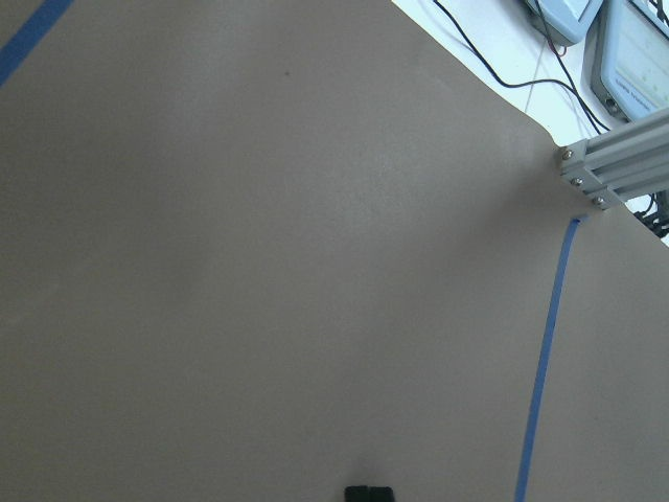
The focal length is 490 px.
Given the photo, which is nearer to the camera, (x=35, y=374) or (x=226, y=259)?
(x=35, y=374)

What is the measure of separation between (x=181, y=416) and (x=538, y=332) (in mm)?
278

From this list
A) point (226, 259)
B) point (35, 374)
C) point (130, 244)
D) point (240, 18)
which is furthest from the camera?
point (240, 18)

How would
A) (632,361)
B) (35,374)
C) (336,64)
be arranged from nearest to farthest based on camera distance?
(35,374) < (336,64) < (632,361)

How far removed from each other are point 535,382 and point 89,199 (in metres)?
0.331

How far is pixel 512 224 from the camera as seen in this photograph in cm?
39.6

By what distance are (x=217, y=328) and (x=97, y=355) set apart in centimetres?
5.9

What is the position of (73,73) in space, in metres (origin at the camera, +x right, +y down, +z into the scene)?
(-0.136, -0.094, 0.252)

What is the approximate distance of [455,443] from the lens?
0.324 m

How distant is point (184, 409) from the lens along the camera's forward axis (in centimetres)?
24.7

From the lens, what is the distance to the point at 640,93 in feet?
2.295

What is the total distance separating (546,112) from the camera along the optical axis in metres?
0.632

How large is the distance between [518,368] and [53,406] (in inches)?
12.03

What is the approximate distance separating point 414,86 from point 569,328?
236 mm

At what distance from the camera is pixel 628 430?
0.419 m

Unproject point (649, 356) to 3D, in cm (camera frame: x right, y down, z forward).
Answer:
(29.6, 9.6, 45.6)

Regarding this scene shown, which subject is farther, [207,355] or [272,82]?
[272,82]

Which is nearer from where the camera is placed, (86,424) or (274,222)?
(86,424)

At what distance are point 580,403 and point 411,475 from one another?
0.177m

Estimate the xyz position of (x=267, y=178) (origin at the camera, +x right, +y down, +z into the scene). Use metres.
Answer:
(-0.041, -0.046, 0.295)

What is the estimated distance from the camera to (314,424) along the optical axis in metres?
0.279

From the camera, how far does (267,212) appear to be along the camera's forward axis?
0.291 metres

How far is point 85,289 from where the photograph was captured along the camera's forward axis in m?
0.236
